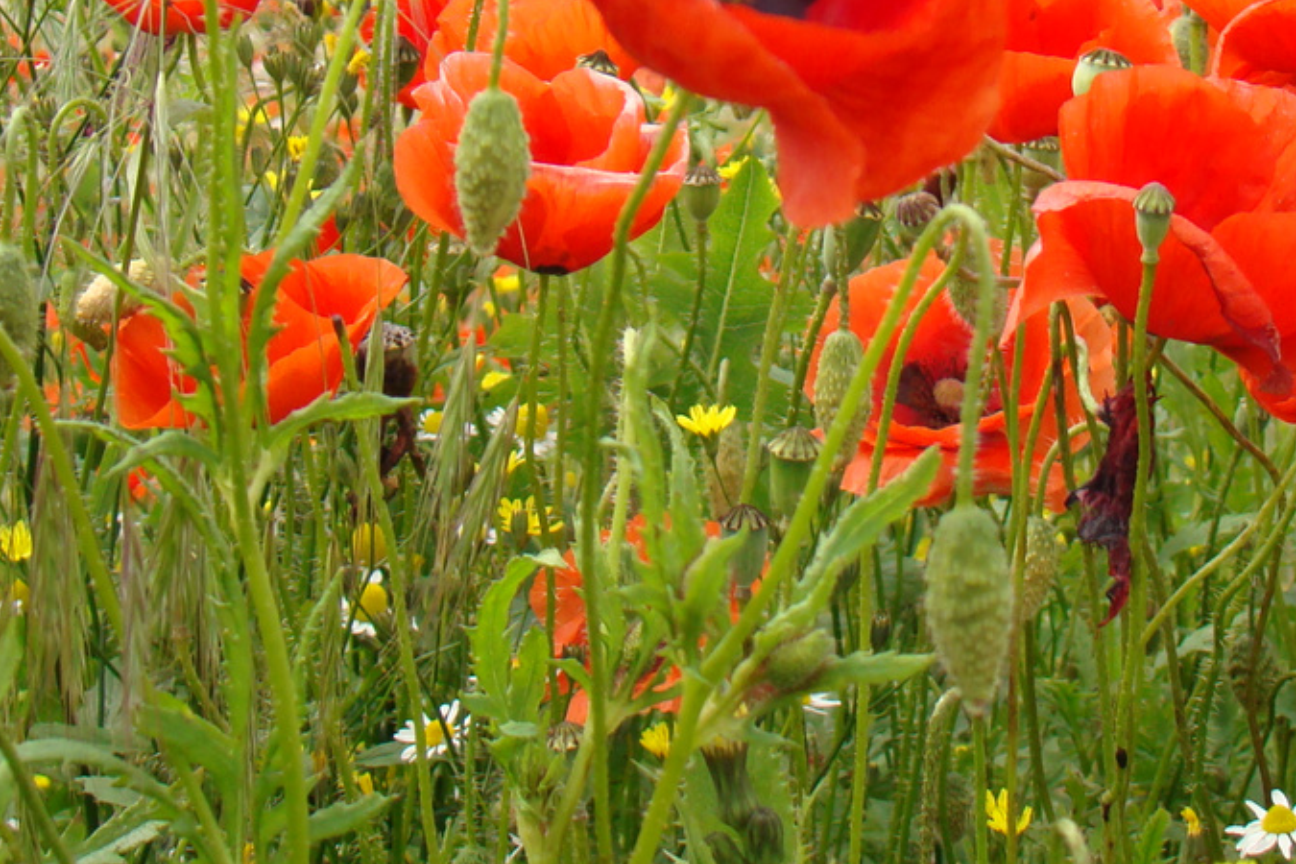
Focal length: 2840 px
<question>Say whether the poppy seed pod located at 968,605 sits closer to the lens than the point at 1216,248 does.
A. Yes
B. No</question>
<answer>A. Yes</answer>
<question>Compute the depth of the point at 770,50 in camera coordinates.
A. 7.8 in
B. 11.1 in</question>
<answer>B. 11.1 in</answer>
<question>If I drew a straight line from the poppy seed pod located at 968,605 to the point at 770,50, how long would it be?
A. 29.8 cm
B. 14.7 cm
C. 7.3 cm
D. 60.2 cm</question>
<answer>C. 7.3 cm</answer>
